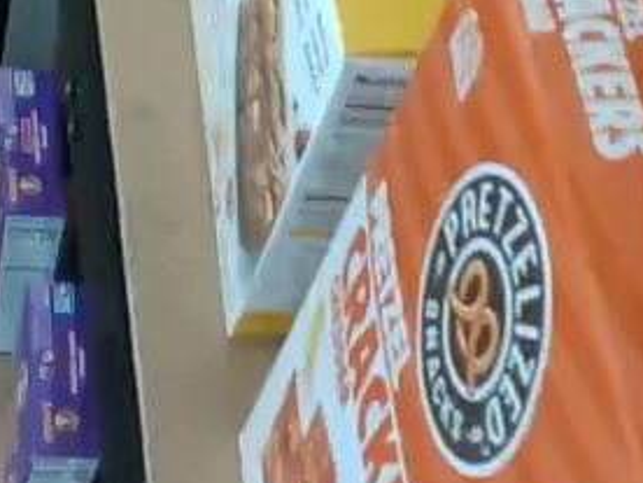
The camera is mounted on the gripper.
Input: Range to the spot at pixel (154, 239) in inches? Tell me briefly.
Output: Maybe 18.3 inches.
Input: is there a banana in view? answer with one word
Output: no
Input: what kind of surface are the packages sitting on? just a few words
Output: a plain tan shelf-like surface
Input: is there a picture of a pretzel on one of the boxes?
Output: yes, there's a pretzel inside a round logo.
